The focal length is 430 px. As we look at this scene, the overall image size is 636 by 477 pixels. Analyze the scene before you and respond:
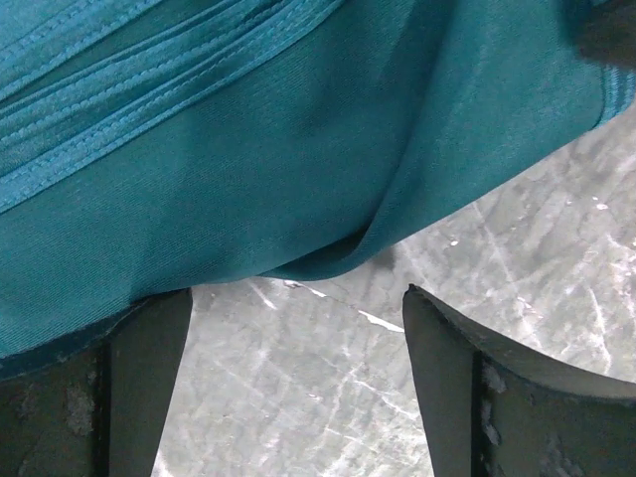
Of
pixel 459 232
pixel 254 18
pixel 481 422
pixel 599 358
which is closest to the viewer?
pixel 481 422

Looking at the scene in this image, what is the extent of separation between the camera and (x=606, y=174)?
156mm

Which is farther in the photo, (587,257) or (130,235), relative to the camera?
(587,257)

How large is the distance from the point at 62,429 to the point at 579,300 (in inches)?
7.72

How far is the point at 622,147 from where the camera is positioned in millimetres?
151

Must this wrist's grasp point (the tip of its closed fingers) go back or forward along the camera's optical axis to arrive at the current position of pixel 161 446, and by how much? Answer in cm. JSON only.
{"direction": "forward", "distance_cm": 4.4}

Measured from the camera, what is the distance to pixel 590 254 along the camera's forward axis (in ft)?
0.574

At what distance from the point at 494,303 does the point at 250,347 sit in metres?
0.102

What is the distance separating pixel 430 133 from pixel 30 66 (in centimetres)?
10.4

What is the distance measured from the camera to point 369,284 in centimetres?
16.4

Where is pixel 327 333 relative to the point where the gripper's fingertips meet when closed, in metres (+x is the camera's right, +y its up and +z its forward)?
(0.012, -0.020, 0.024)

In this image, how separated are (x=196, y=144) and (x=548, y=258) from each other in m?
0.141

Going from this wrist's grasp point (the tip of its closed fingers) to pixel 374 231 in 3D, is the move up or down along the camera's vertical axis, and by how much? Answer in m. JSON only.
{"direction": "up", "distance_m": 0.021}

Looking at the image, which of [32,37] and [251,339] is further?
[251,339]

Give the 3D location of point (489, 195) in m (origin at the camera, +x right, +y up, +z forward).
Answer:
(0.061, 0.015, 0.152)

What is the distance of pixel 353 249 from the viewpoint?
0.452 ft

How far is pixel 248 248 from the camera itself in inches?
5.06

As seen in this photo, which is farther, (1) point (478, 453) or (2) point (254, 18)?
(2) point (254, 18)

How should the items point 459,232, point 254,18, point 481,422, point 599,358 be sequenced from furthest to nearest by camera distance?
point 599,358, point 459,232, point 254,18, point 481,422

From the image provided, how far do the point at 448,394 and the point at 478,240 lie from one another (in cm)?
7.8

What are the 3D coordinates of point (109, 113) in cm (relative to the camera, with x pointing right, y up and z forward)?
(-5.4, 3.3, 11.1)

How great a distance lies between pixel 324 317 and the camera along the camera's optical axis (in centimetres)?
16.9

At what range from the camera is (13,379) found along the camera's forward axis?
0.220ft

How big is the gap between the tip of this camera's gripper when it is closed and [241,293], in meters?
0.021

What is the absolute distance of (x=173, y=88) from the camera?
0.363 ft

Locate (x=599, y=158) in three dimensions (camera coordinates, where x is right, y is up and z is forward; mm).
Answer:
(100, 28, 152)
